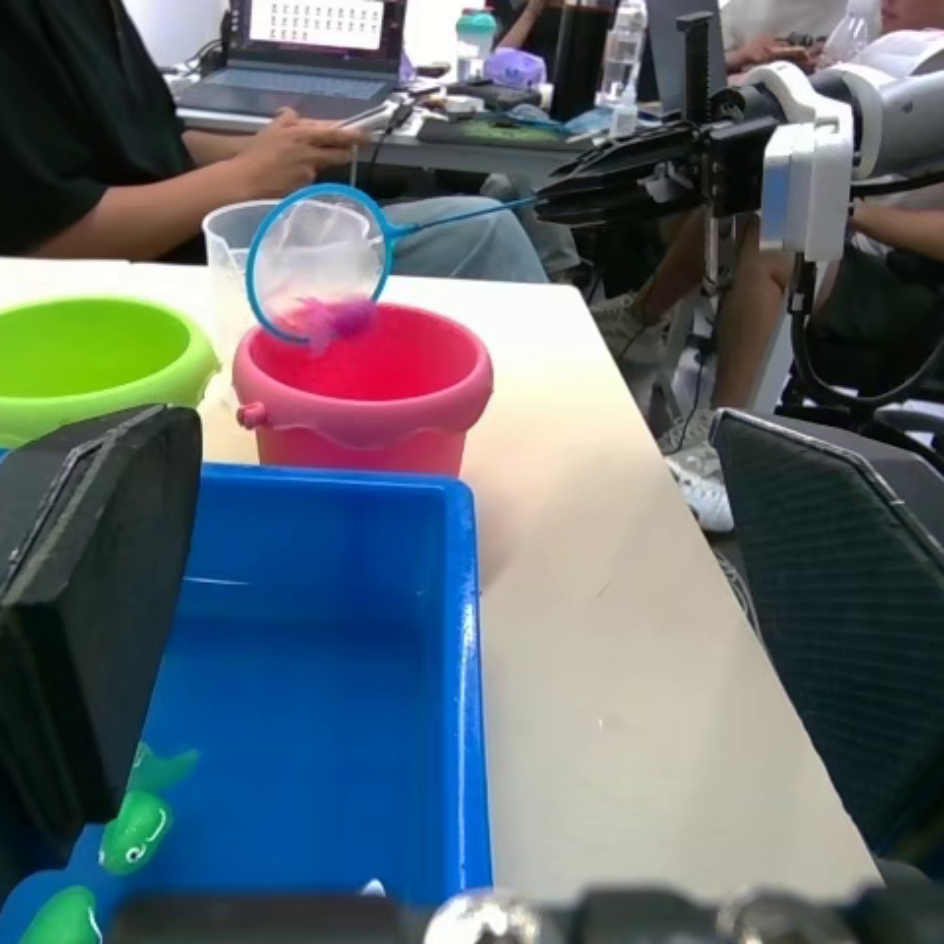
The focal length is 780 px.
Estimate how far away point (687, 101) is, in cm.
34.7
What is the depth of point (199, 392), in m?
0.325
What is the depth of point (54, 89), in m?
0.843
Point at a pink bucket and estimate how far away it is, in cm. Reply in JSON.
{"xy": [402, 364], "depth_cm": 36.8}
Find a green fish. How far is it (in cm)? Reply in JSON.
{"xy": [134, 834], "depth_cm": 21.5}
